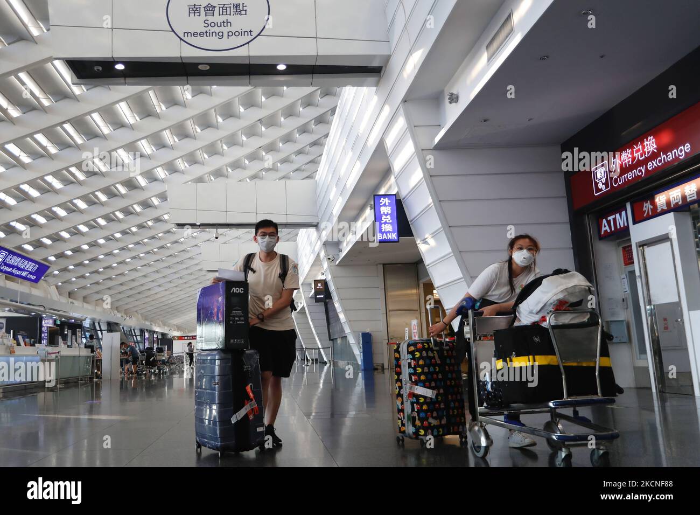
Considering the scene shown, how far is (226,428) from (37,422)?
12.7ft

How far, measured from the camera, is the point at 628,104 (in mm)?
6738

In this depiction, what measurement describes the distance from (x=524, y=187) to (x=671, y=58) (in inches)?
114

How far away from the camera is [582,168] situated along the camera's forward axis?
26.0 ft

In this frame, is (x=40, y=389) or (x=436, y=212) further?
(x=40, y=389)

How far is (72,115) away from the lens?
15.3m

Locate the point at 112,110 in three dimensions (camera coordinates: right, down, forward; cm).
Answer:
(-743, -460, 1691)

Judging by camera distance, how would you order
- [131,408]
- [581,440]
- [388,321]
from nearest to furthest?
1. [581,440]
2. [131,408]
3. [388,321]

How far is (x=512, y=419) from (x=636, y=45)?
402 cm

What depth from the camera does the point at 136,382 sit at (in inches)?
679

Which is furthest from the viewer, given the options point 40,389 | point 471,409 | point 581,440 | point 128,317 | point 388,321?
point 128,317

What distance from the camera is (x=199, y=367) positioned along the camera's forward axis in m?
4.11

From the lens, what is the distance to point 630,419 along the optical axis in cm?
471

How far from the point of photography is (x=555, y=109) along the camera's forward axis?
6996 millimetres

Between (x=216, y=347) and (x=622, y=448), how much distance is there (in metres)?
2.75

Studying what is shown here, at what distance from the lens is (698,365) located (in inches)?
252

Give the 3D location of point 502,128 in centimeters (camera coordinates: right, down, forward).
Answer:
(214, -181, 757)

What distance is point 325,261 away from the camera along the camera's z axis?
65.9 feet

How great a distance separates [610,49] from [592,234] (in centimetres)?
341

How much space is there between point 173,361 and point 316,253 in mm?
23148

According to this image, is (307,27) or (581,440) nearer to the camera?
(581,440)

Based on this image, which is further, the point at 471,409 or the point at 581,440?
the point at 471,409

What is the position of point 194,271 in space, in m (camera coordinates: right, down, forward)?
(-12.42, 1.10, 43.12)
